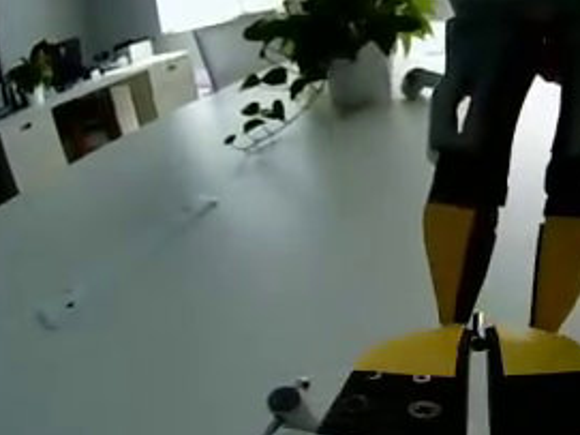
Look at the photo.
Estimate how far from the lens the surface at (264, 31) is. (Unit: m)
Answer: 0.819 m
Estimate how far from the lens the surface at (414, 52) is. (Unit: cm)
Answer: 124.0 cm
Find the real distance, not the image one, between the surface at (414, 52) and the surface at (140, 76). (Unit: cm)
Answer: 243.3 cm
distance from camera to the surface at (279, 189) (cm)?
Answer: 61.3 cm
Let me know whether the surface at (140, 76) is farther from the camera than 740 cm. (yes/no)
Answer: no
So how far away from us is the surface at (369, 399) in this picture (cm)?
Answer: 8.4 cm
